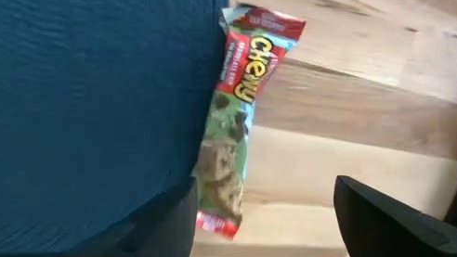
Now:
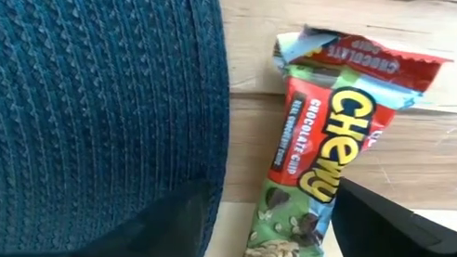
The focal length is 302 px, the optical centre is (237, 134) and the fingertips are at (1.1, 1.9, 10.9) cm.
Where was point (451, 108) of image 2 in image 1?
[350, 72]
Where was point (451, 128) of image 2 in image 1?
[350, 85]
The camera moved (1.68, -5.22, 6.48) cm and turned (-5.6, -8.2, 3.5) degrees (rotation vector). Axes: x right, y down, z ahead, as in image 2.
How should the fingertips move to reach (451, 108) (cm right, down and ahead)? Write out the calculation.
Same point in image 1: (350, 72)
Lens distortion: small
Corrected for the turn = (350, 72) rotated by (5.6, 8.2, -3.5) degrees = (401, 26)
Disparity in y = 26 - 108 = -82 px
Pixels from centre = 26 - 134 = -108 px
Depth = (focal length × move down - pixels from centre × move ahead) / disparity = (302 × (-5.22) - (-108) × 6.48) / (-82) = (-1576.44 - (-699.84)) / (-82) = -876.6 / (-82) = 10.7 cm
Right of the camera = (x - centre x) × depth / focal length = (451 - 237) × 10.7 / 302 = 7.6 cm
Down from the camera = (y - centre y) × depth / focal length = (108 - 134) × 10.7 / 302 = -0.9 cm
Offset = (right, down, depth) - fingertips = (7.6, -0.9, 10.7) - (1.1, 1.9, 10.9) = (6.5, -2.8, -0.2) cm
Is that point where the fingertips would close? no
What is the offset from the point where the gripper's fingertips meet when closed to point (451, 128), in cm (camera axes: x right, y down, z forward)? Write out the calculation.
Same point in image 1: (350, 85)
Lens distortion: small
Corrected for the turn = (350, 85) rotated by (5.6, 8.2, -3.5) degrees = (401, 41)
Disparity in y = 41 - 128 = -87 px
Pixels from centre = 41 - 134 = -93 px
Depth = (focal length × move down - pixels from centre × move ahead) / disparity = (302 × (-5.22) - (-93) × 6.48) / (-87) = (-1576.44 - (-602.64)) / (-87) = -973.8 / (-87) = 11.2 cm
Right of the camera = (x - centre x) × depth / focal length = (451 - 237) × 11.2 / 302 = 7.9 cm
Down from the camera = (y - centre y) × depth / focal length = (128 - 134) × 11.2 / 302 = -0.2 cm
Offset = (right, down, depth) - fingertips = (7.9, -0.2, 11.2) - (1.1, 1.9, 10.9) = (6.8, -2.1, 0.3) cm
Is that point where the fingertips would close? no
